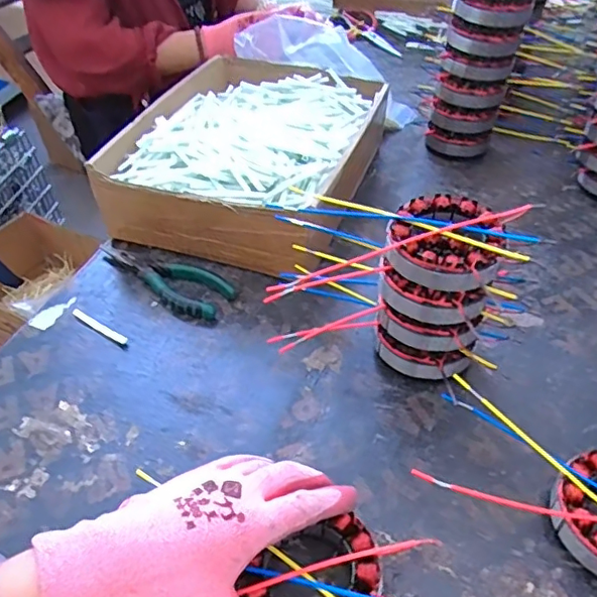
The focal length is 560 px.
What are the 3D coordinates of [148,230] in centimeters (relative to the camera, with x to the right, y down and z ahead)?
(-15.6, -7.1, 58.9)

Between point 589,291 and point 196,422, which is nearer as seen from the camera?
point 196,422

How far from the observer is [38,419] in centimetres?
44.8

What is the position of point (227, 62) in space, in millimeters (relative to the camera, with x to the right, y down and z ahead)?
(-95, -315, 752)

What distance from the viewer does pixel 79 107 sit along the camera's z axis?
38.70 inches

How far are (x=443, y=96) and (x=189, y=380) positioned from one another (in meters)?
0.480

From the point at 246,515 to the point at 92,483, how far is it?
0.163 metres

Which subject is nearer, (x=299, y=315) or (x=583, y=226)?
(x=299, y=315)

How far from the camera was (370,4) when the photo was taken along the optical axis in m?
1.119

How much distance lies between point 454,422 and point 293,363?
14.1 cm

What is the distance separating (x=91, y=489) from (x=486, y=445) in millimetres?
296

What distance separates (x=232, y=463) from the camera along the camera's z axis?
0.357 meters

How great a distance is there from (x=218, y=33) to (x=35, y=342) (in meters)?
0.575

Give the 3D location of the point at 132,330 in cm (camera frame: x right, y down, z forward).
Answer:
(-15.1, 2.9, 51.3)

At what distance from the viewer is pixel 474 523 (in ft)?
1.272

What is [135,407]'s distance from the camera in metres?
0.456

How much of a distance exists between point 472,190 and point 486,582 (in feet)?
1.543

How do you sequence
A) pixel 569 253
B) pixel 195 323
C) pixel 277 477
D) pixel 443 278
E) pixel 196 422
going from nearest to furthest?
pixel 277 477 → pixel 443 278 → pixel 196 422 → pixel 195 323 → pixel 569 253

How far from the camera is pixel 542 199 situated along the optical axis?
2.246ft

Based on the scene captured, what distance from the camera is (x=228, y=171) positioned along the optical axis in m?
0.547

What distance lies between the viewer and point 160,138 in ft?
1.954

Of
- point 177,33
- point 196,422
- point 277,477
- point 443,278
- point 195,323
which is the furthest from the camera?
point 177,33

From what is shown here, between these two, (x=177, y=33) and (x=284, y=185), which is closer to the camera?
(x=284, y=185)
